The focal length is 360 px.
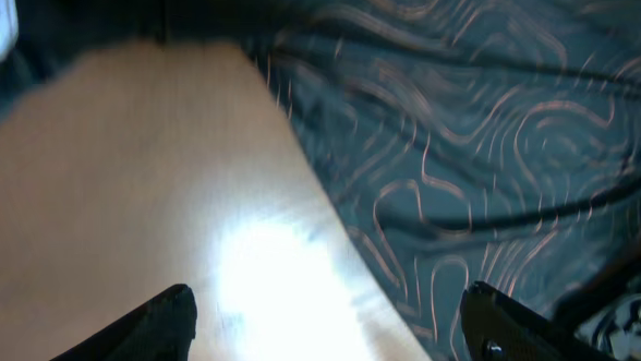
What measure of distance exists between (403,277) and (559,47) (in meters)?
0.237

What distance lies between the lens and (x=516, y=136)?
11.76 inches

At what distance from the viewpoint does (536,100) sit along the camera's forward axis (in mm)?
297

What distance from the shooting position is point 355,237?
27.4 centimetres

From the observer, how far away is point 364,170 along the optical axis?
0.266m

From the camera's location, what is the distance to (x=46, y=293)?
22.4 cm

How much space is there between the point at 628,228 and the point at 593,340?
0.122 metres

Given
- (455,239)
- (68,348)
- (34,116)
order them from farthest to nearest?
(455,239) → (68,348) → (34,116)

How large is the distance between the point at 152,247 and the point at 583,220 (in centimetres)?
38.3

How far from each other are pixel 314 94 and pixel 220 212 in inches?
4.07

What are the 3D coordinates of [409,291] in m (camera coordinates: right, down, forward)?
(0.075, 0.093, 0.296)

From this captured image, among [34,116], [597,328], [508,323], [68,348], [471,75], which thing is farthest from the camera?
[597,328]

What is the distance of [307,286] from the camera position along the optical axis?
0.888ft

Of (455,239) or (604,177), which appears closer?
(455,239)

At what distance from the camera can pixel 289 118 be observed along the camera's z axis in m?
0.244

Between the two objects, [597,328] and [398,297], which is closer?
[398,297]

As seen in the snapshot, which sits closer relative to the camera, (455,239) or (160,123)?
(160,123)

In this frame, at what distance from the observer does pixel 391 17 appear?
0.250 meters

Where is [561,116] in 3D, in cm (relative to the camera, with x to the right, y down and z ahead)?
(21.6, -5.8, 30.8)

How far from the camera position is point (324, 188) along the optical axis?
10.24 inches

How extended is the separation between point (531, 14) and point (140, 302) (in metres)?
0.367

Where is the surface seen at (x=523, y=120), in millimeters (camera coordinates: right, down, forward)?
(175, -52, 297)

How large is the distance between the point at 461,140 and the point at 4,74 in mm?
303
